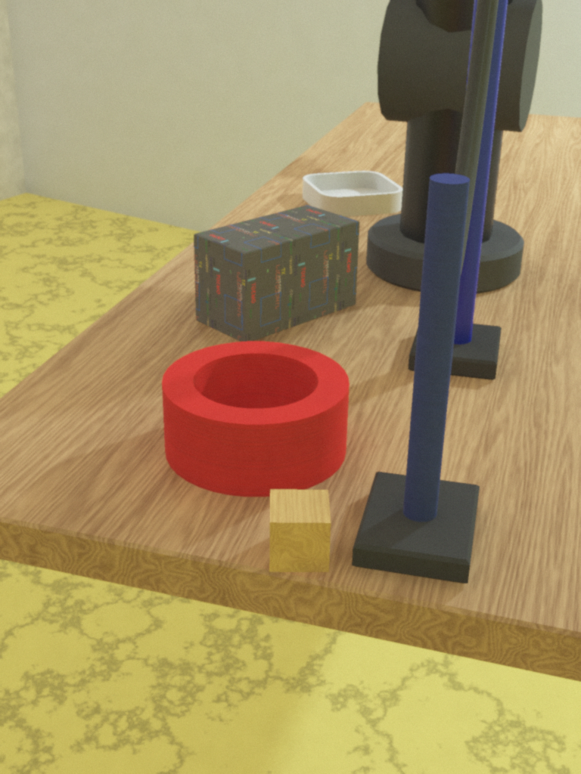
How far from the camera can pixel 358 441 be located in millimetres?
637

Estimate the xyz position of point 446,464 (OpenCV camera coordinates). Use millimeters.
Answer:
(96, 48, 613)

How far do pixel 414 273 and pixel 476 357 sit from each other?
0.550 feet

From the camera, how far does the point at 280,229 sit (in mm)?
788

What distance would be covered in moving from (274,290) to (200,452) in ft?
0.754

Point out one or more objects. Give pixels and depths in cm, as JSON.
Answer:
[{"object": "cube", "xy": [299, 530], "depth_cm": 50.3}]

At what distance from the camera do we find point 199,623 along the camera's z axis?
1847 millimetres

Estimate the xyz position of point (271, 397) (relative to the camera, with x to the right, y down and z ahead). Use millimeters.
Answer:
(-12, 7, 653)

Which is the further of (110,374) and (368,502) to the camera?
(110,374)

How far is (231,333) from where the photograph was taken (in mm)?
777

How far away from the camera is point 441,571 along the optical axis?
50.6cm

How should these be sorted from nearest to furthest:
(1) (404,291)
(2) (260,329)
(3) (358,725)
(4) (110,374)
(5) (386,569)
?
(5) (386,569), (4) (110,374), (2) (260,329), (1) (404,291), (3) (358,725)

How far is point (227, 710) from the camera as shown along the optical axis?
1.656 m

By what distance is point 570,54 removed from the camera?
2.924 m

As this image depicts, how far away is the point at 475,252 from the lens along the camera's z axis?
708 mm

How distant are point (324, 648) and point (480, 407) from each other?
3.948 feet

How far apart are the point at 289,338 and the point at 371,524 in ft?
0.914
